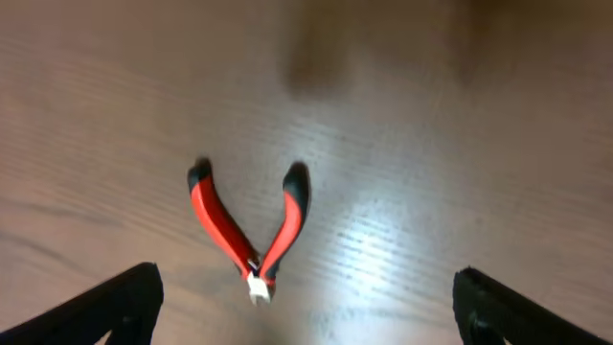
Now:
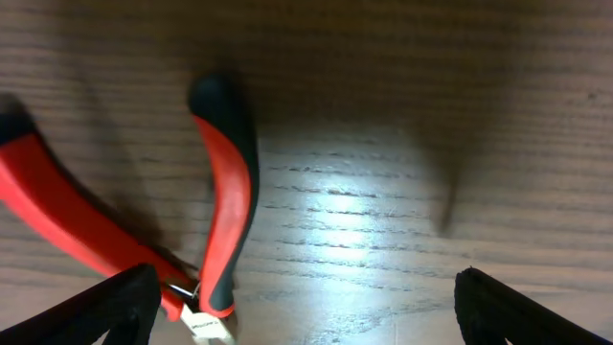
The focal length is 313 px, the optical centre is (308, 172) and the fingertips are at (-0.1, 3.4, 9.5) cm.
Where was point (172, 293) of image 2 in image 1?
[248, 264]
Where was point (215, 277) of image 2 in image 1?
[270, 263]
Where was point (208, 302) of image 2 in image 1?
[263, 274]
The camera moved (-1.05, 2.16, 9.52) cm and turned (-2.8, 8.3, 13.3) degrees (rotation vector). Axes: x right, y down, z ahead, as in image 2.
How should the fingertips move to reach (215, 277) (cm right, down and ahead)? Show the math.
In image 1: (270, 263)
Lens distortion: small
Corrected for the turn = (270, 263) rotated by (2.8, -8.3, -13.3) degrees = (245, 260)
Disparity in x = 245 − 215 = 30 px
Pixels from centre = 245 − 308 = -63 px
Depth = (focal length × move right − pixels from centre × move ahead) ÷ disparity = (313 × (-1.05) − (-63) × 9.52) ÷ 30 = (-328.65 − (-599.76)) ÷ 30 = 271.11 ÷ 30 = 9.0 cm
Right of the camera = (x − centre x) × depth ÷ focal length = (215 − 308) × 9.0 ÷ 313 = -2.7 cm
Down from the camera = (y − centre y) × depth ÷ focal length = (277 − 172) × 9.0 ÷ 313 = 3.0 cm
From the fingertips = (right, down, depth) − fingertips = (-2.7, 3.0, 9.0) − (-0.1, 3.4, 9.5) = (-2.6, -0.4, -0.5) cm
If I closed now, would that point be between the fingertips? maybe
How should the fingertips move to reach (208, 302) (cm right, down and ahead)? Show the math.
In image 1: (263, 274)
Lens distortion: small
Corrected for the turn = (263, 274) rotated by (2.8, -8.3, -13.3) degrees = (240, 273)
Disparity in x = 240 − 208 = 32 px
Pixels from centre = 240 − 308 = -68 px
Depth = (focal length × move right − pixels from centre × move ahead) ÷ disparity = (313 × (-1.05) − (-68) × 9.52) ÷ 32 = (-328.65 − (-647.36)) ÷ 32 = 318.71 ÷ 32 = 10.0 cm
Right of the camera = (x − centre x) × depth ÷ focal length = (208 − 308) × 10.0 ÷ 313 = -3.2 cm
Down from the camera = (y − centre y) × depth ÷ focal length = (302 − 172) × 10.0 ÷ 313 = 4.2 cm
From the fingertips = (right, down, depth) − fingertips = (-3.2, 4.2, 10.0) − (-0.1, 3.4, 9.5) = (-3.1, 0.8, 0.5) cm
If I closed now, would that point be between the fingertips? maybe
